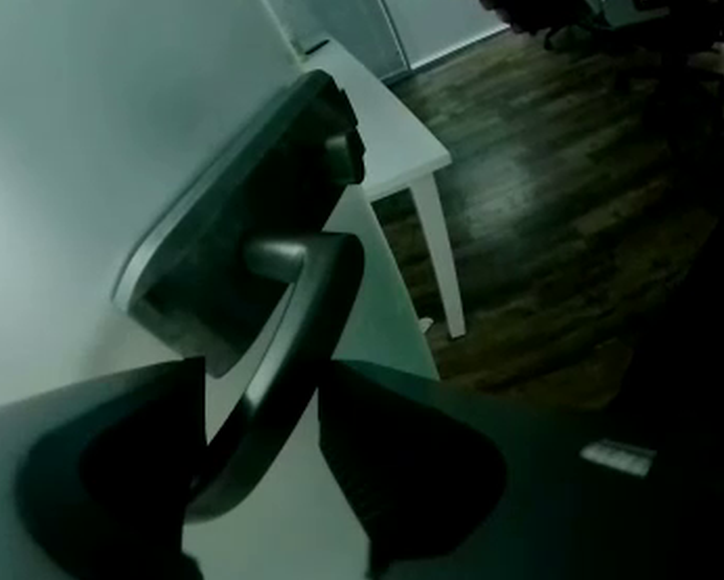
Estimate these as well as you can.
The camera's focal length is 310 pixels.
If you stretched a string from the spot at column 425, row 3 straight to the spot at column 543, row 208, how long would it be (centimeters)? 206.6 cm
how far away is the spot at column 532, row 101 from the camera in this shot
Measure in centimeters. 161.6 cm
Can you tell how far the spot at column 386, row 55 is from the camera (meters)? 2.259 m
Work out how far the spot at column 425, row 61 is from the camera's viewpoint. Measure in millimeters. 2361 mm
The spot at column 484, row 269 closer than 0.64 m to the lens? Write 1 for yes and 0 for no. 0
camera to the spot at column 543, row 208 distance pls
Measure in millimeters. 1249 mm
